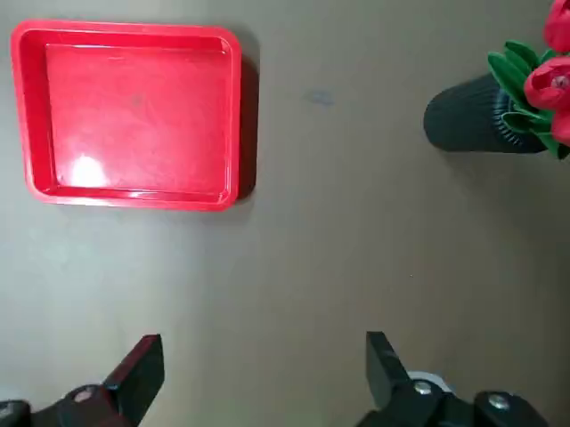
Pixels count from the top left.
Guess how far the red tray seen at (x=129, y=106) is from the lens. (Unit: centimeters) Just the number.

53.1

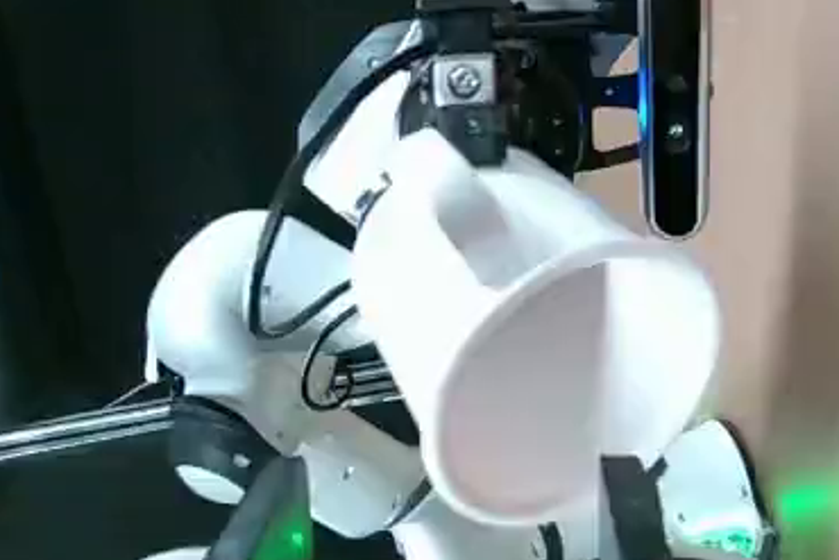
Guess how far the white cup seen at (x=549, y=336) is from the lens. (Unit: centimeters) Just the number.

33.2

